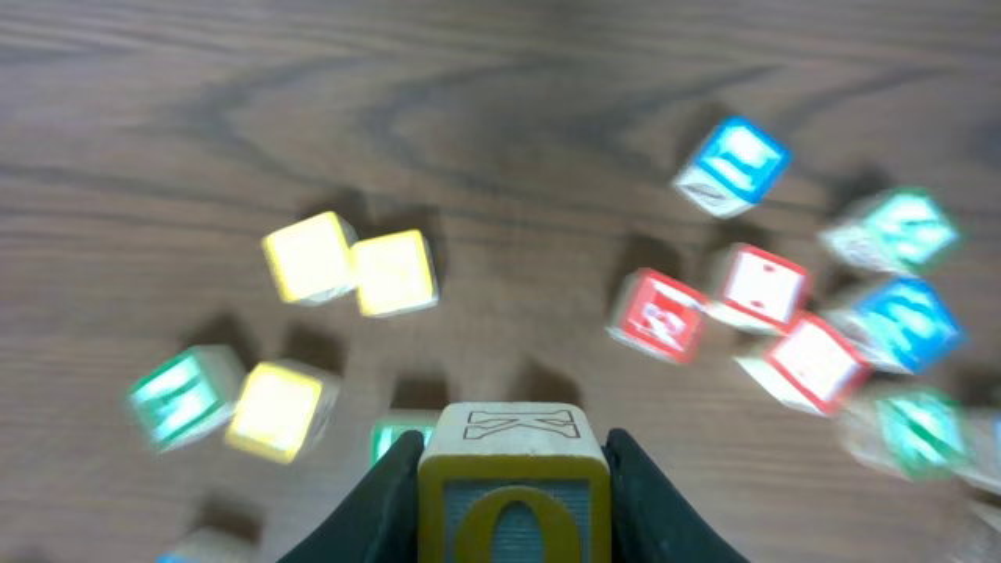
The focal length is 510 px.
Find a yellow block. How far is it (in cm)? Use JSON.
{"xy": [394, 272], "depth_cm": 21.3}
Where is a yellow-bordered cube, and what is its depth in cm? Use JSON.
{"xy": [290, 391], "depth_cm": 20.7}
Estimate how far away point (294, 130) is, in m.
0.250
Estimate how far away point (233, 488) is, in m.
0.232
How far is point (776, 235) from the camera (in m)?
0.248
